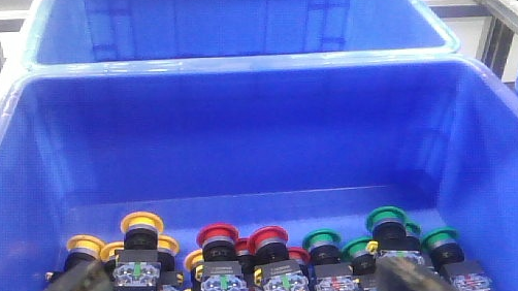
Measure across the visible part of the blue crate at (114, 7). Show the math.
Actual size ≈ 43.4 cm
Edges: (39, 9), (426, 5)
Apparent size = √((426 − 39)² + (9 − 5)²) = 387 px
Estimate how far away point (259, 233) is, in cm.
44.9
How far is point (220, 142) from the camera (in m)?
0.506
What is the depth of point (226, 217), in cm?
53.2
